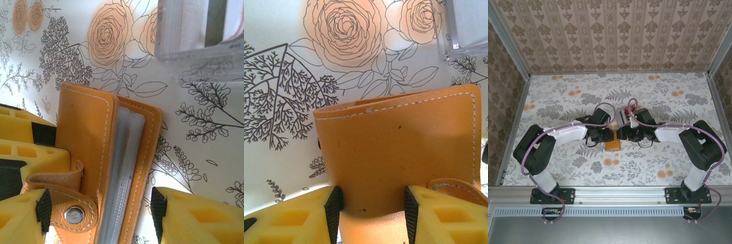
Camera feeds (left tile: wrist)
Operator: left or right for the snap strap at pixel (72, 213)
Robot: left
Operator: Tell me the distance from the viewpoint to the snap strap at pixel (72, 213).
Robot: 9.4 cm
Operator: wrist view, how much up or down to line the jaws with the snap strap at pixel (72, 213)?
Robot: down: 0.8 cm
